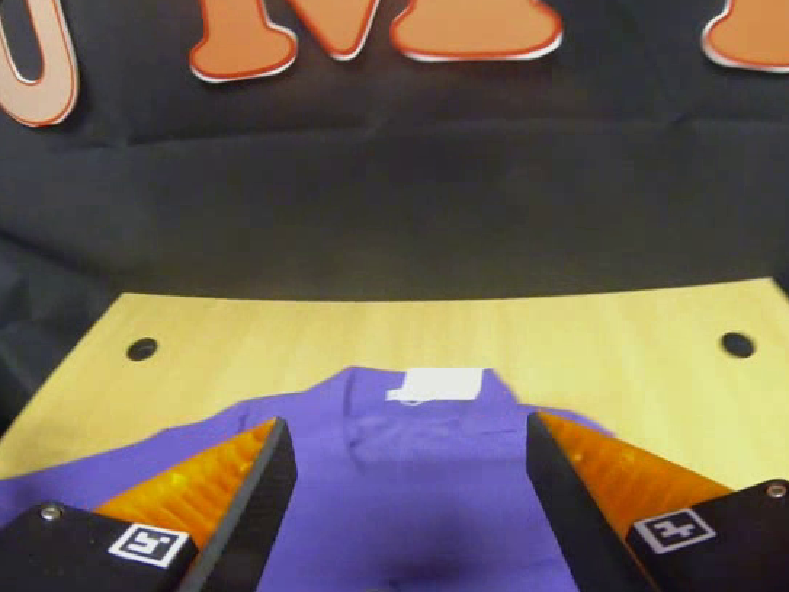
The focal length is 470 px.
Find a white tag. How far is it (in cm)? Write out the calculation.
Location: (430, 386)
Edge pixels: (401, 386), (480, 386)
Size in pixels = 480 − 401 = 79 px
Real size ≈ 9.1 cm
Distance = focal length × real size / size in pixels = 470 × 9.1 / 79 = 54.1 cm
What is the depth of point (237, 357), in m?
0.601
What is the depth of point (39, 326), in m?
0.736
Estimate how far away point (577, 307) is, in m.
0.630
